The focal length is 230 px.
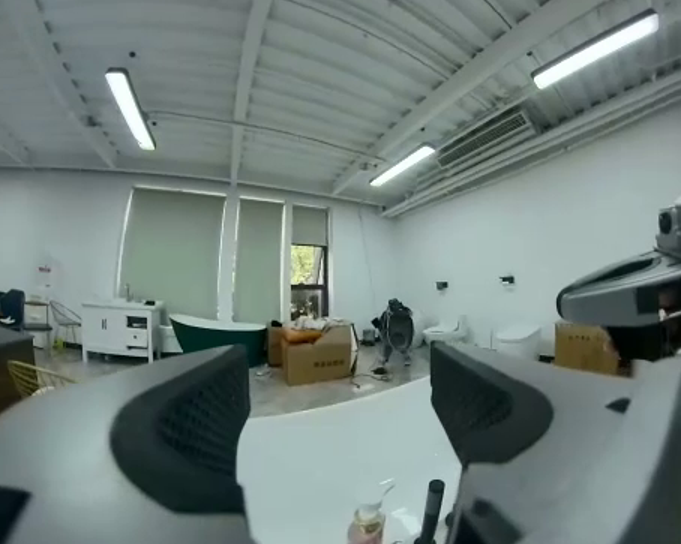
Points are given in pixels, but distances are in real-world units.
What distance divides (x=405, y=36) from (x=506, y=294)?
3104 mm

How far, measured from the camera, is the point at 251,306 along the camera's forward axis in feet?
11.349

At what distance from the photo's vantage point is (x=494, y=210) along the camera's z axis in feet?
8.996

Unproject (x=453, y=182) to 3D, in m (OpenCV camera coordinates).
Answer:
(1.623, -1.241, 2.852)

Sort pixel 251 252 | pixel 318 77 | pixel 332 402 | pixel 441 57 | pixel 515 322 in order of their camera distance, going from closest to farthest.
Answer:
pixel 441 57, pixel 318 77, pixel 332 402, pixel 515 322, pixel 251 252

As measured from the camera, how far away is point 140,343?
2.243 meters

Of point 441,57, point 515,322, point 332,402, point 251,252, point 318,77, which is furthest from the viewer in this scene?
point 251,252

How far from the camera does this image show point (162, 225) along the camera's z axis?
280.8 centimetres

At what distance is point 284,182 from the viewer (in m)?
3.394

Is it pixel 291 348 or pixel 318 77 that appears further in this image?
pixel 291 348

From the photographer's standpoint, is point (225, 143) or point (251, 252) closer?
point (225, 143)

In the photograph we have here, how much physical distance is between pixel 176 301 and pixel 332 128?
3.220 meters

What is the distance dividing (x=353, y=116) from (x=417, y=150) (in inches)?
31.96

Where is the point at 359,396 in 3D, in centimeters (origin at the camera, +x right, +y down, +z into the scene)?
(18.7, 124.9, 216.6)

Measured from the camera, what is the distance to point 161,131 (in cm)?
192.9

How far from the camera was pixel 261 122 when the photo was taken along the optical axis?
6.809 feet

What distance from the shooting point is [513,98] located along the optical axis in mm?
1485

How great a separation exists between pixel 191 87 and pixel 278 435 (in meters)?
2.670

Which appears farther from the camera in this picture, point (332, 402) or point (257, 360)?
point (257, 360)

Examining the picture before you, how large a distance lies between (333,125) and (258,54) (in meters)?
1.146

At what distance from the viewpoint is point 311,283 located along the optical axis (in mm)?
4057

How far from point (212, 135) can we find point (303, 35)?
169.7 cm

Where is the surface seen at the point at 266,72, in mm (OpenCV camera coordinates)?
(-640, -1680, 1424)
